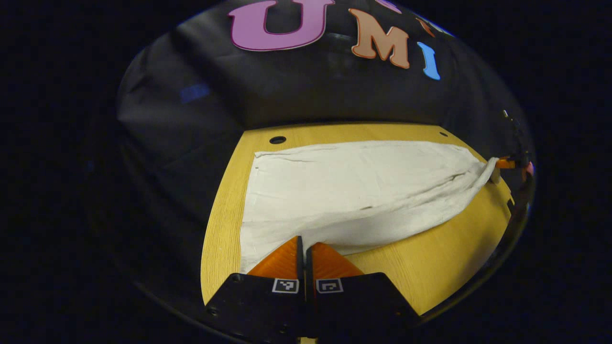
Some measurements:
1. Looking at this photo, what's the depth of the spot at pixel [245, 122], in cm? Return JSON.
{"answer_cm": 48.4}
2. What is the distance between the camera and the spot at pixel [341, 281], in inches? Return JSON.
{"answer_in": 2.7}
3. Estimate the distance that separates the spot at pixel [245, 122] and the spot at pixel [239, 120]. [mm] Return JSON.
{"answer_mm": 22}
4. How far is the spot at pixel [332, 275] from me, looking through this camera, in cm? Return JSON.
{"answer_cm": 8.1}
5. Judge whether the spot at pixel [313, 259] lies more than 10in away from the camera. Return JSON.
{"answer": false}
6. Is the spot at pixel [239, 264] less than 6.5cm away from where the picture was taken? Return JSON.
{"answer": false}
